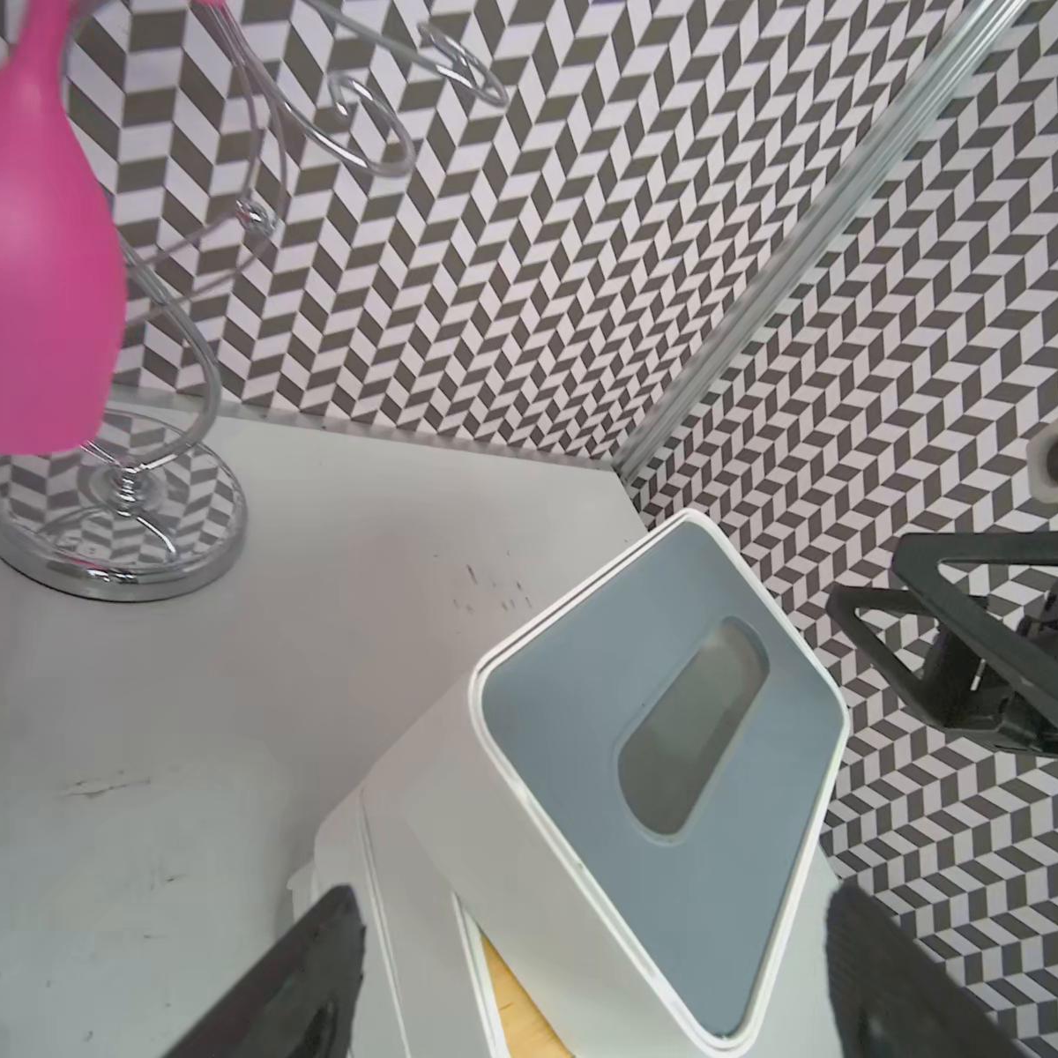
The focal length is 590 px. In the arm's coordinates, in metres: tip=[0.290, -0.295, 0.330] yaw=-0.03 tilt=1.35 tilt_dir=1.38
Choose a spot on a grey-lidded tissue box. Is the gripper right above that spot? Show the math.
Grey-lidded tissue box: pixel (659, 733)
Spot straight below the gripper: below the image
Offset right in the image ≈ 0.082 m
Offset up in the image ≈ 0.083 m
Image right, in the arm's axes = (cos(yaw), sin(yaw)) = (cos(-0.03), sin(-0.03)) = (1.000, -0.030)
Image up, in the arm's axes = (-sin(yaw), cos(yaw)) = (0.030, 1.000)
Move = offset right × image right + offset up × image up = 0.082 × (1.000, -0.030) + 0.083 × (0.030, 1.000) = (0.084, 0.081) m
New position = tip + move = (0.290, -0.295) + (0.084, 0.081) = (0.374, -0.214) m
Length of the move = √(0.084² + 0.081²) = 0.117 m
Lined up (within 0.02 m)? 0.117 ≥ 0.02, so no
